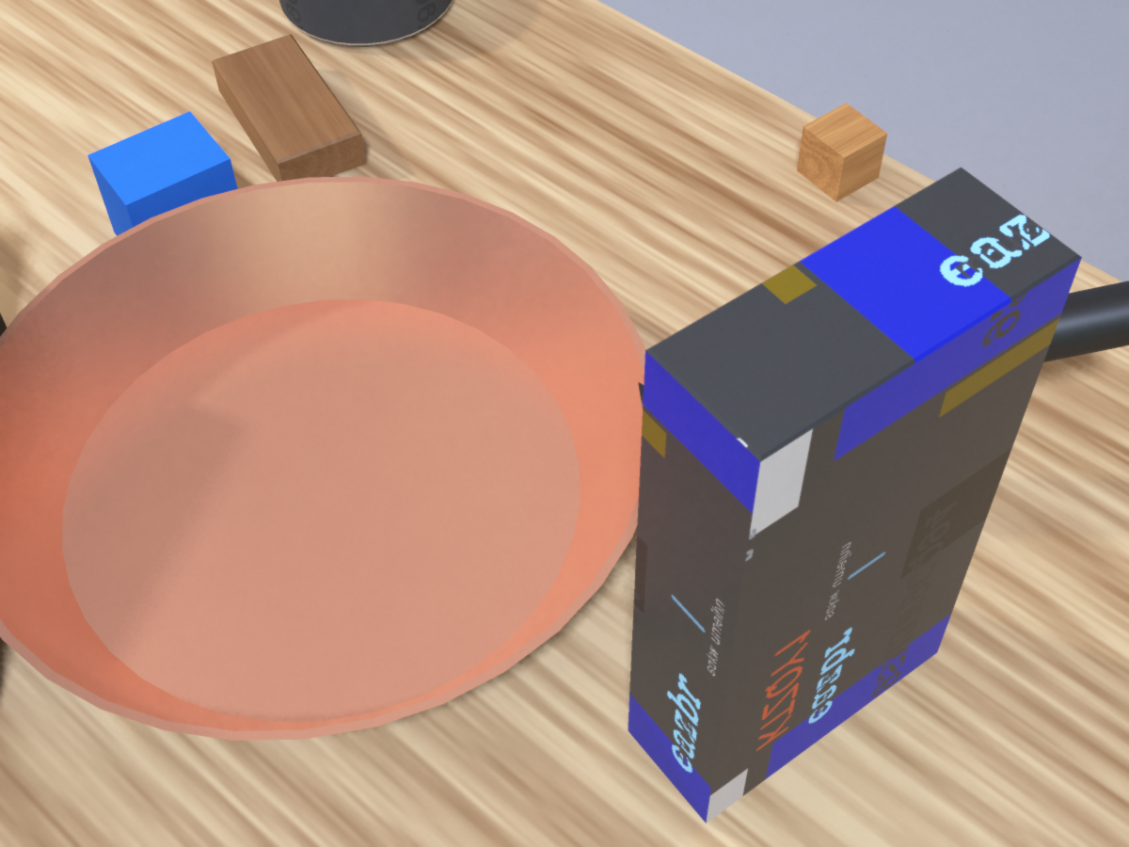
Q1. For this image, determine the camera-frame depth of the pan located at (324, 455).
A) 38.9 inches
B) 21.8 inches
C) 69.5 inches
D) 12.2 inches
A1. B) 21.8 inches

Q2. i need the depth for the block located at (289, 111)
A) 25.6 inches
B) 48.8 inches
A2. A) 25.6 inches

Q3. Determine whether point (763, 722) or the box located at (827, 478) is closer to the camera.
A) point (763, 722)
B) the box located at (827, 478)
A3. B) the box located at (827, 478)

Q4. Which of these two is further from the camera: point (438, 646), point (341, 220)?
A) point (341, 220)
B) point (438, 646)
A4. A) point (341, 220)

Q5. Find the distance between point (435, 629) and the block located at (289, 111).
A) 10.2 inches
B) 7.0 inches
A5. A) 10.2 inches

